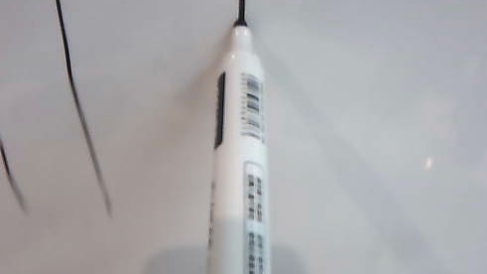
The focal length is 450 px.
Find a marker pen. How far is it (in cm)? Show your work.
Location: (239, 233)
Endpoints: (209, 227), (269, 227)
Size in the image = 269 − 209 = 60 px
Physical size ≈ 1.5 cm
Depth = focal length × physical size / size in the image = 450 × 1.5 / 60 = 11.2 cm
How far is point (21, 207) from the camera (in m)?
0.250
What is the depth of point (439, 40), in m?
0.146
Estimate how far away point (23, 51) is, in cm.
19.0
